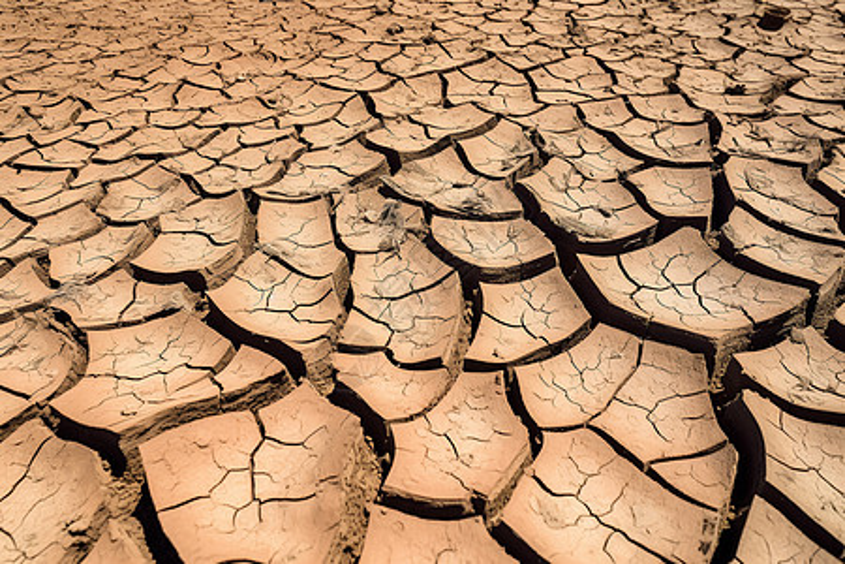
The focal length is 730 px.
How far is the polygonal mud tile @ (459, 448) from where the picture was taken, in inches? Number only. 30.4
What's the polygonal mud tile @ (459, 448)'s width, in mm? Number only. 150
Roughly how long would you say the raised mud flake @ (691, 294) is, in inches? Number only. 11.0
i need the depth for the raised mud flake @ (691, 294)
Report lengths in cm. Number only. 93.5
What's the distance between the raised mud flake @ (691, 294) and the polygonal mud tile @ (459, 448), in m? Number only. 0.380
